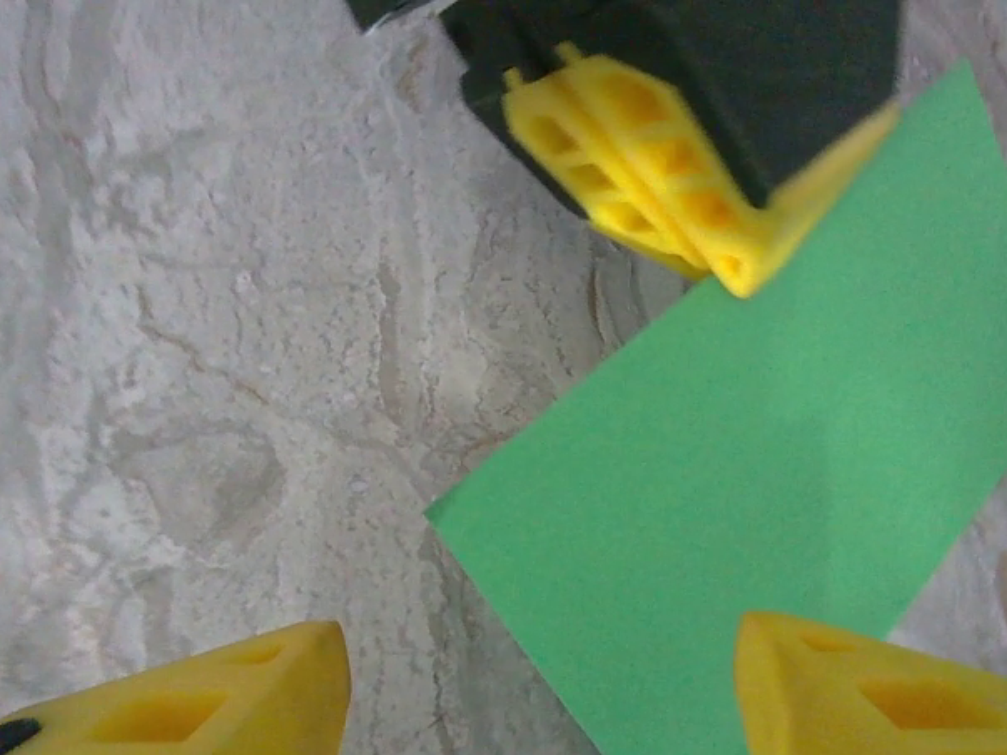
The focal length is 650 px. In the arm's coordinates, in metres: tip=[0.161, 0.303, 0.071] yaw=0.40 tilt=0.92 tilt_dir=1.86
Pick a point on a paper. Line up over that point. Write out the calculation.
Paper: at (784, 501)
Going straight down, the gripper lands at: (523, 663)
Gap right in the picture ≈ 0.058 m
Gap up in the picture ≈ 0.033 m
Picture right, in the arm's axes = (cos(yaw), sin(yaw)) = (cos(0.40), sin(0.40)) = (0.921, 0.389)
Picture up, in the arm's axes = (-sin(yaw), cos(yaw)) = (-0.389, 0.921)
Move = gap right × picture right + gap up × picture up = 0.058 × (0.921, 0.389) + 0.033 × (-0.389, 0.921) = (0.041, 0.053) m
Goal = tip + move = (0.161, 0.303) + (0.041, 0.053) = (0.202, 0.356) m
Distance to move = √(0.041² + 0.053²) = 0.067 m
Lined up before the move (within 0.02 m)? 0.067 ≥ 0.02, so no
